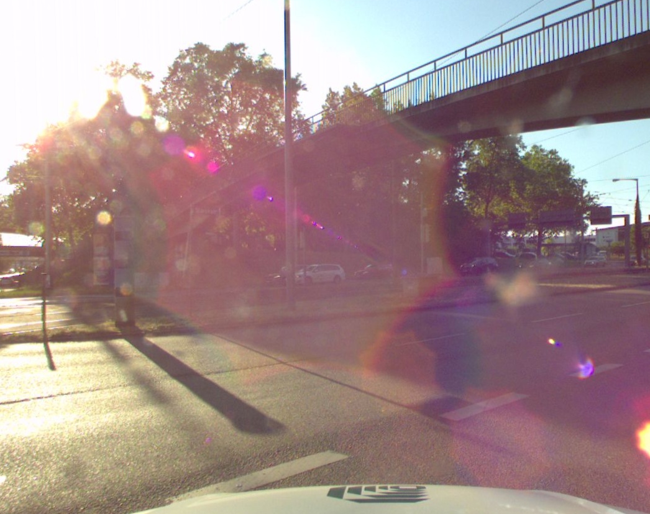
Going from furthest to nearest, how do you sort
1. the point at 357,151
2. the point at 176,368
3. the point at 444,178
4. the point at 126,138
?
the point at 444,178, the point at 126,138, the point at 357,151, the point at 176,368

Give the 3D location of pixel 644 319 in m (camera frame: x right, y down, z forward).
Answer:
(8.00, 1.54, 14.46)

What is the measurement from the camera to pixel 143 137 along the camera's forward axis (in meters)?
56.4

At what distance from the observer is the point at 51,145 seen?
180 feet

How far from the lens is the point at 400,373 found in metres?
8.20

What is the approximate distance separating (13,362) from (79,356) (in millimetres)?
955

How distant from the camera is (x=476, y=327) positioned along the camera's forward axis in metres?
13.5

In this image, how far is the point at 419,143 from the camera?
2202 centimetres

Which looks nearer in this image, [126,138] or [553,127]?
[553,127]

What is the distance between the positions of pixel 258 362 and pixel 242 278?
45171 mm

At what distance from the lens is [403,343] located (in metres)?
11.3

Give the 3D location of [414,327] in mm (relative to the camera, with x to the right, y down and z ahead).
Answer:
(2086, 1581, 13605)

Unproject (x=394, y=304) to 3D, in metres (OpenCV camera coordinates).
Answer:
(2.19, 1.42, 18.16)

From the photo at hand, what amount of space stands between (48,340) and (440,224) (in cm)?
6693

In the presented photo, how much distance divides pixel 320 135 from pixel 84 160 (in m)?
37.7

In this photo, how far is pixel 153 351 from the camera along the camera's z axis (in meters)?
10.5

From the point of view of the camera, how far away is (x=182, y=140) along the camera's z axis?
53.2 metres

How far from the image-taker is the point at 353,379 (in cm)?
780

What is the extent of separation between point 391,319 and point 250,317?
11.7 ft

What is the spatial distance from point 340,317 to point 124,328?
17.5ft

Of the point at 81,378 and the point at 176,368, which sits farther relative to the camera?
the point at 176,368

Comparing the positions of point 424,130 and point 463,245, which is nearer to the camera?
point 424,130

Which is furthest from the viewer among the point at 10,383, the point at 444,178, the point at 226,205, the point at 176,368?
the point at 444,178
